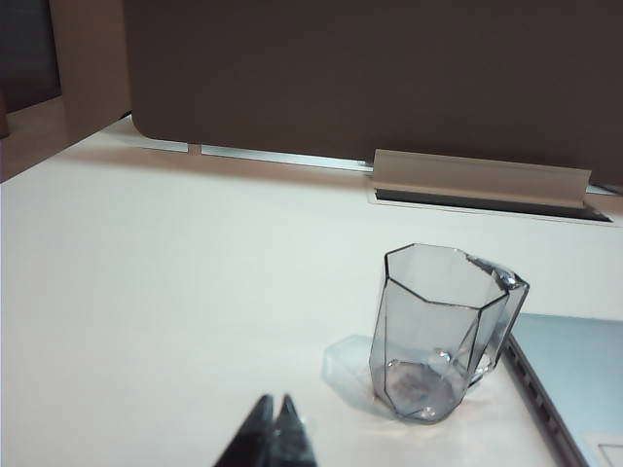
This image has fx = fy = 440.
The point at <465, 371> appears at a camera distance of 28.4 cm.
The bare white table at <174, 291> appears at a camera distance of 41.4 cm.
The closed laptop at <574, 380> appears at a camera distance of 32.7 cm.
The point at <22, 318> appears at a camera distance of 35.9 cm.
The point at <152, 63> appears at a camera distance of 71.4 cm.
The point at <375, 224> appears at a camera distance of 60.0 cm.
